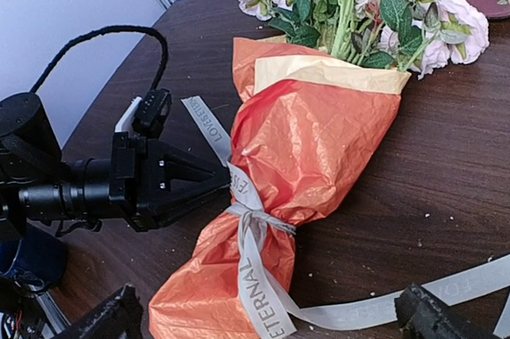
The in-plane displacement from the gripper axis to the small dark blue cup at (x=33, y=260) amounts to 12.2 inches left and 6.8 inches down.
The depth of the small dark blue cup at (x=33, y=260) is 11.8 inches.
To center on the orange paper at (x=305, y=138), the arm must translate right.
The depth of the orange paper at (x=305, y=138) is 9.3 inches.
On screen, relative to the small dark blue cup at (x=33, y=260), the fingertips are lower.
